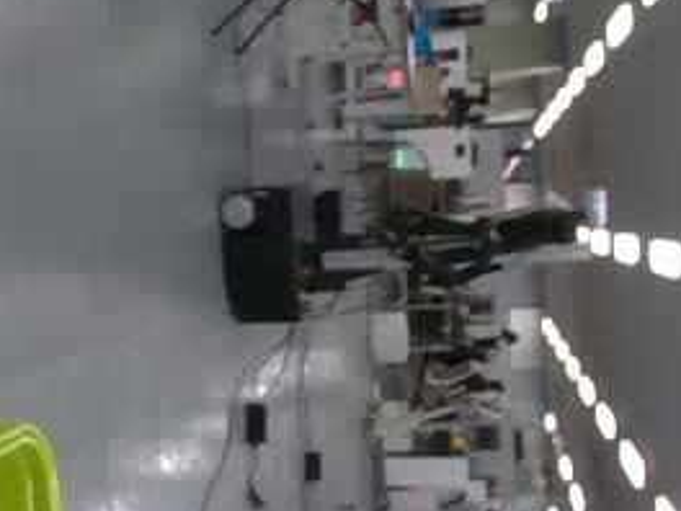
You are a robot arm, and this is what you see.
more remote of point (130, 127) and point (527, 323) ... Point (527, 323)
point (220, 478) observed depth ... 4.2 metres
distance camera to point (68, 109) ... 2.8 metres
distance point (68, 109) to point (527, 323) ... 5.7 metres
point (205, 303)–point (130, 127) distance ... 1.0 metres
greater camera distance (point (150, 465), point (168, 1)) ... Point (168, 1)
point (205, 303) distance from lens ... 4.1 metres
